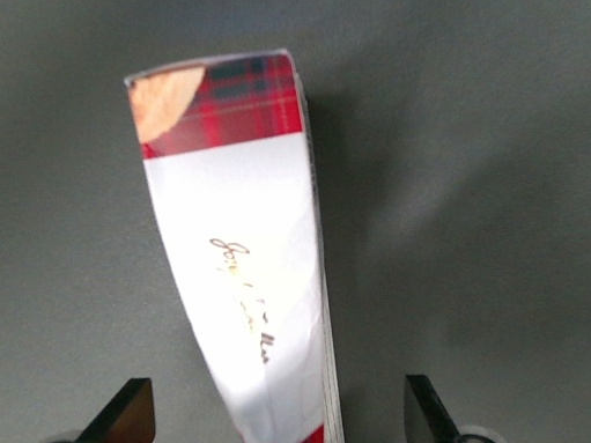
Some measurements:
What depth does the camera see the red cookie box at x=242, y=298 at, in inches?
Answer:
3.9in
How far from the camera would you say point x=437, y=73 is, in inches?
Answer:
6.7in
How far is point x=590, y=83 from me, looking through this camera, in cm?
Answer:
16.3cm
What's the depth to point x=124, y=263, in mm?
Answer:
195mm
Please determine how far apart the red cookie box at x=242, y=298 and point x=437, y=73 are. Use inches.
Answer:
4.8in
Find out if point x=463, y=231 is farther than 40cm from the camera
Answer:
no
